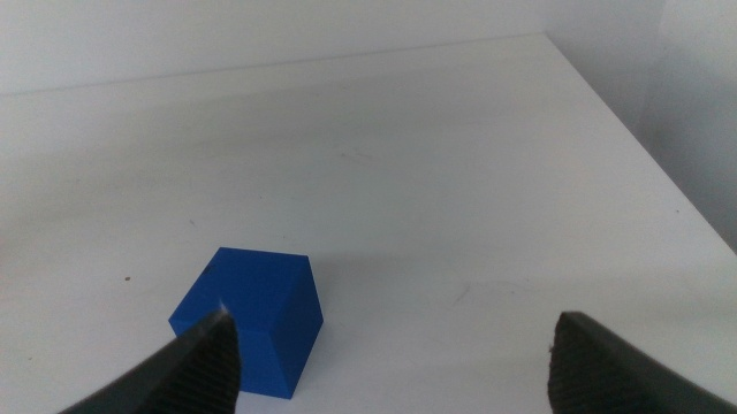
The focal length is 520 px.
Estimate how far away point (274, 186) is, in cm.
39.8
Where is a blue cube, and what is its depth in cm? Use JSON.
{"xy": [249, 328], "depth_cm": 22.3}
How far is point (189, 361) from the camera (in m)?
0.091
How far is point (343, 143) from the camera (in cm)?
44.0
